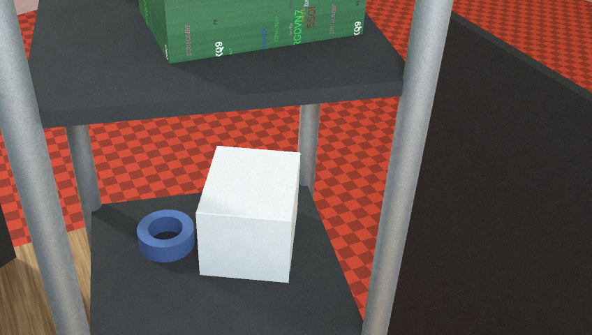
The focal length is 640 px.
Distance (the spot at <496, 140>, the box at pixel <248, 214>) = 587 mm
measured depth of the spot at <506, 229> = 1030 mm
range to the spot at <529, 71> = 903 mm
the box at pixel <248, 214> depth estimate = 534 mm
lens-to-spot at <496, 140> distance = 998 mm
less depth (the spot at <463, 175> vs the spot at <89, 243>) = the spot at <89, 243>
